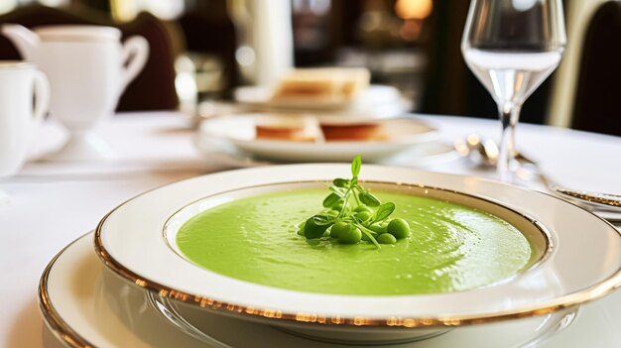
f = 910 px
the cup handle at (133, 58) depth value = 72.2 cm.
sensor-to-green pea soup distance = 40.6 cm.
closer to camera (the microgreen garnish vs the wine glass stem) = The microgreen garnish.
